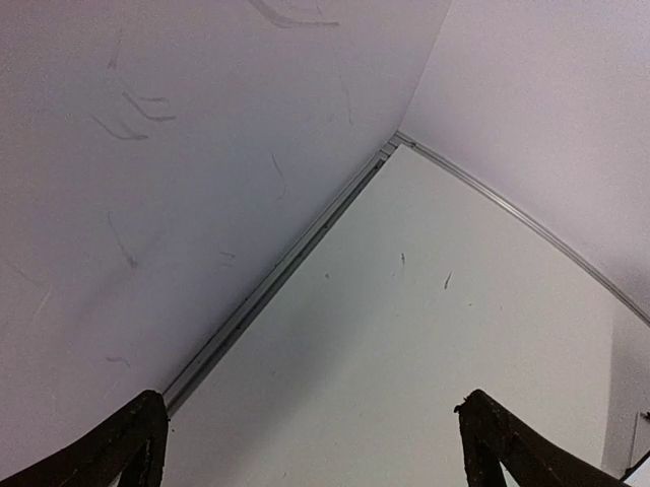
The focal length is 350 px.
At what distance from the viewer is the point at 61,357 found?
137 mm

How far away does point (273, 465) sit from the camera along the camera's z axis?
26.0 cm

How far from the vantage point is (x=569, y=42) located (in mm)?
315

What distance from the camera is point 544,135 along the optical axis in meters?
0.421

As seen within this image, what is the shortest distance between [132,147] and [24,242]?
0.056 m

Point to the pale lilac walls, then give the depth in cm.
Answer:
(152,151), 13.2 cm

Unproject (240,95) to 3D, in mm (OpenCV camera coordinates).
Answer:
(-38, -71, 161)

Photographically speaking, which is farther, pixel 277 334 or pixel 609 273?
pixel 609 273

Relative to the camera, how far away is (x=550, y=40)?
32.9 cm

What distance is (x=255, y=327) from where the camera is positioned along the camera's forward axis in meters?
0.332

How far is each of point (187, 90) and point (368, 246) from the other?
0.312 metres

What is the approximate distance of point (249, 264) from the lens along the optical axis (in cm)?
30.7

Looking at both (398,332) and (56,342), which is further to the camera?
(398,332)

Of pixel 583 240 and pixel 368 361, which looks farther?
pixel 583 240

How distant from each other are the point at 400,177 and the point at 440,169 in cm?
7.8

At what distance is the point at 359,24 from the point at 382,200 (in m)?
0.266

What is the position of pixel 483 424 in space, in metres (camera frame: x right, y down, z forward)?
(0.046, 0.051, 0.078)

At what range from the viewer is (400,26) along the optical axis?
0.287 metres
